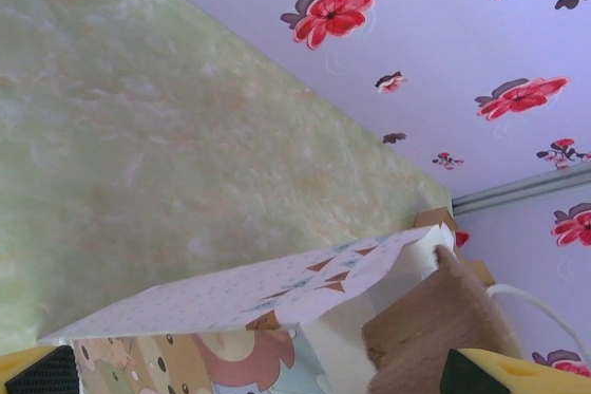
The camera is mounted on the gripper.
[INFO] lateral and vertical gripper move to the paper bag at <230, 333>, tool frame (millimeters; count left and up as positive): +11, -47
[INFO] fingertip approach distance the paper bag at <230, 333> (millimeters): 49
